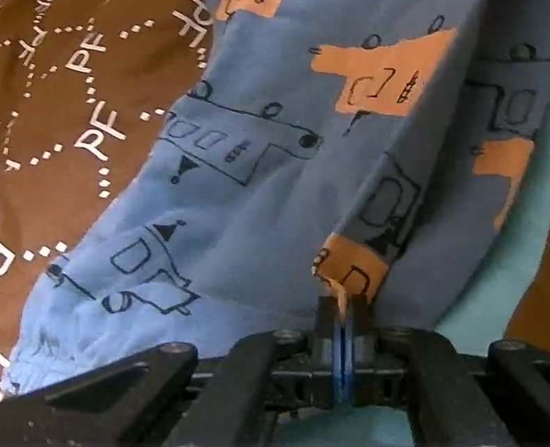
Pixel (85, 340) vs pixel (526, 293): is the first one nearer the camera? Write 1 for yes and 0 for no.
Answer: 0
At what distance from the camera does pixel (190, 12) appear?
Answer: In this image, the depth of pixel (190, 12) is roughly 12.5 in.
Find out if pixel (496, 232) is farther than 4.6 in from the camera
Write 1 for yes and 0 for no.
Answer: 1
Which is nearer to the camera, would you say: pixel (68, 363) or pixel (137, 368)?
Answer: Checking pixel (68, 363) against pixel (137, 368), the one with less depth is pixel (137, 368).
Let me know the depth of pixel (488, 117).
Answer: By my estimate, pixel (488, 117) is 7.0 in from the camera.
